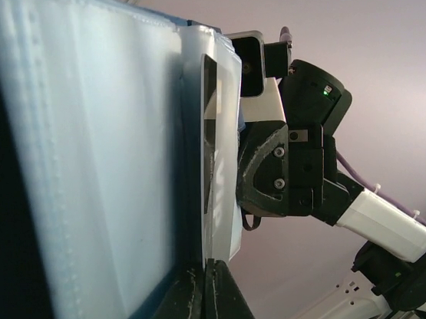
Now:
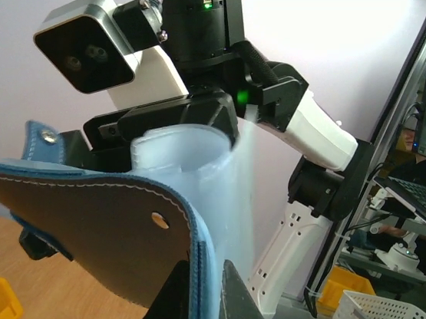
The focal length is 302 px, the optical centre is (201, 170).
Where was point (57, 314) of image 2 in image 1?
hidden
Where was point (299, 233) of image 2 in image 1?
[352, 303]
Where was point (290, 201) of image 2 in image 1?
[354, 269]
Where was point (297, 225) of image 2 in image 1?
[353, 294]
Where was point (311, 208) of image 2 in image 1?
[372, 285]
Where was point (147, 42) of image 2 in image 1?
moved
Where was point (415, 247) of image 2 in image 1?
out of view
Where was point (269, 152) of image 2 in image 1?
hidden
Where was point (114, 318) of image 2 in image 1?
hidden
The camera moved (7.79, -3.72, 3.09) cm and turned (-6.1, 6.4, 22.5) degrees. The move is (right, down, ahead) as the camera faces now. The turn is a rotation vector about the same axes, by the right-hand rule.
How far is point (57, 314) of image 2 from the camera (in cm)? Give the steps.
Match in image 1: hidden, so can't triangulate
Estimated depth ~ 54.3 cm
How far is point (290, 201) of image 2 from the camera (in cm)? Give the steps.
Match in image 1: (354, 269)
Lens distortion: small
Without the rotation = (354, 269) rotated by (6.1, -6.4, -22.5) degrees = (330, 177)
Disparity in x = 330 - 290 = 40 px
Pixels from centre = 330 - 201 = 129 px
Depth = (focal length * move right - pixels from centre * move ahead) / disparity = (302 * 7.79 - 129 * 3.09) / 40 = (2352.58 - 398.61) / 40 = 1953.97 / 40 = 48.8 cm
